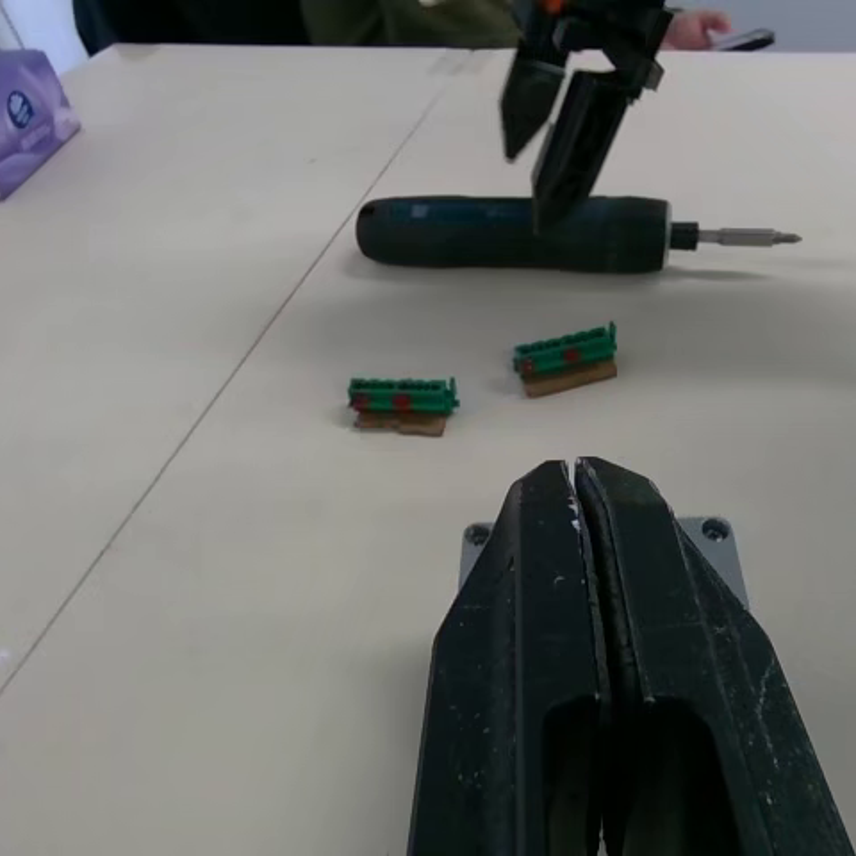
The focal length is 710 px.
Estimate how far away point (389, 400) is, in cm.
28.2
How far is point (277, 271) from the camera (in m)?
0.387
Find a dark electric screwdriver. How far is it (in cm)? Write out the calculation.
Pixel: (616, 232)
Edges: (357, 234), (792, 234)
Apparent size = 792 − 357 = 435 px
True size ≈ 21.6 cm
Distance from the camera = focal length × true size / apparent size = 710 × 21.6 / 435 = 35.3 cm
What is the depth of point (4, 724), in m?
0.214
